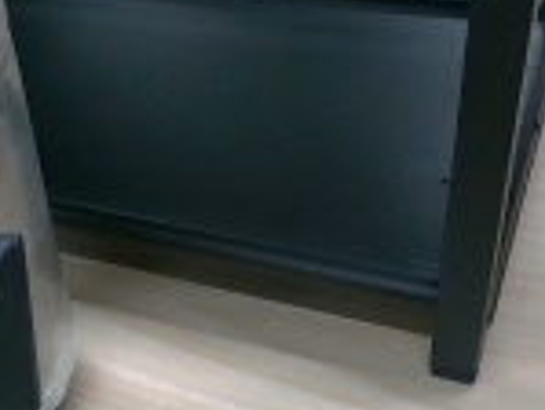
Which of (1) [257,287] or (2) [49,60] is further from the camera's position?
(2) [49,60]

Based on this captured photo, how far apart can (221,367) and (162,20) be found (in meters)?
0.234

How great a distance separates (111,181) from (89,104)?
6.0 centimetres

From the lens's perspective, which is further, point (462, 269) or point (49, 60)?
point (49, 60)

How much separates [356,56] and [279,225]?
13.8cm

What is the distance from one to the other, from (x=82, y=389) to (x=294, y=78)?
0.177 metres

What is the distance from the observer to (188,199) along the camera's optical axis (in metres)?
0.268

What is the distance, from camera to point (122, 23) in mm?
402

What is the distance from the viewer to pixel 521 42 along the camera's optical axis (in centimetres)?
16.5

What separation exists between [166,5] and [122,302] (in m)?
0.226

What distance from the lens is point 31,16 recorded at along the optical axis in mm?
419

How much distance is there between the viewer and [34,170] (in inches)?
7.21

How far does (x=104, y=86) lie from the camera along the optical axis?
343 millimetres

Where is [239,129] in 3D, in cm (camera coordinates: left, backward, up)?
(1.2, -30.6, 2.9)

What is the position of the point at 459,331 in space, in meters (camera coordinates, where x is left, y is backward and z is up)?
(-0.048, -0.205, -0.033)

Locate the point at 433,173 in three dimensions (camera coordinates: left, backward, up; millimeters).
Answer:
(-56, -275, 11)

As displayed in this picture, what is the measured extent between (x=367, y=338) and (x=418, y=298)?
24mm

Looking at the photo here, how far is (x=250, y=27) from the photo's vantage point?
39.5cm

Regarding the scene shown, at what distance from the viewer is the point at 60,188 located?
0.277 metres

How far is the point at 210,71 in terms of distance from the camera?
35.3 cm
